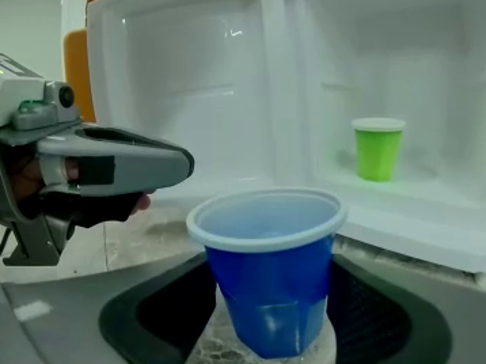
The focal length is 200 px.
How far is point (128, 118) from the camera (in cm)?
28.6
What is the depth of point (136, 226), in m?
0.34
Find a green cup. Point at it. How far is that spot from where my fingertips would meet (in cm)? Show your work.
Where the fingertips would meet: pixel (261, 251), depth: about 10.7 cm
Green cup: pixel (378, 150), depth: about 25.6 cm
Ahead = object depth - fingertip depth = 25.6 - 10.7 = 14.9 cm
Right of the fingertips: about 14.6 cm
Down from the fingertips: about -6.0 cm
Straight-line distance = sqrt(ahead^2 + right^2 + down^2) = sqrt(14.9^2 + 14.6^2 + (-6.0)^2) = 21.7 cm
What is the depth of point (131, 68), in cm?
27.3
